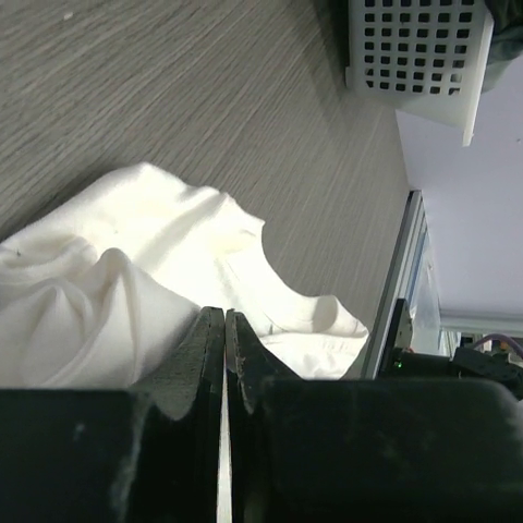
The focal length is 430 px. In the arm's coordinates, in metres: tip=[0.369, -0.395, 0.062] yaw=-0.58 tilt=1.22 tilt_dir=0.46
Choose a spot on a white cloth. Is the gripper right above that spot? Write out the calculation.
White cloth: at (98, 286)
Where the gripper would land: (133, 312)
Error right in the image ≈ -0.040 m
Error up in the image ≈ 0.011 m
Image right, in the arm's axes = (cos(yaw), sin(yaw)) = (cos(-0.58), sin(-0.58)) = (0.836, -0.548)
Image up, in the arm's axes = (-sin(yaw), cos(yaw)) = (0.548, 0.836)
Move = error right × image right + error up × image up = -0.040 × (0.836, -0.548) + 0.011 × (0.548, 0.836) = (-0.027, 0.031) m
Target = tip + move = (0.369, -0.395) + (-0.027, 0.031) = (0.342, -0.364) m
Distance to move = √((-0.027)² + 0.031²) = 0.041 m
Lined up (within 0.02 m)? 0.041 ≥ 0.02, so no
